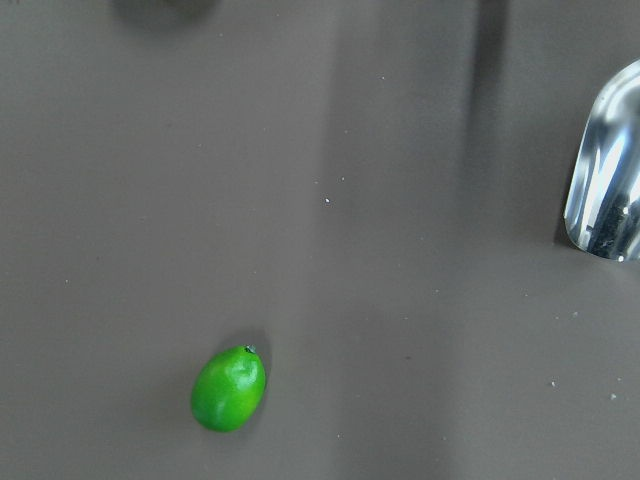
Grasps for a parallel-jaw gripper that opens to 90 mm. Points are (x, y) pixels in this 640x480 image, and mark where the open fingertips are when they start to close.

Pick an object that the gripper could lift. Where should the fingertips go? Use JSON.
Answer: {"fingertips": [[194, 376], [277, 392]]}

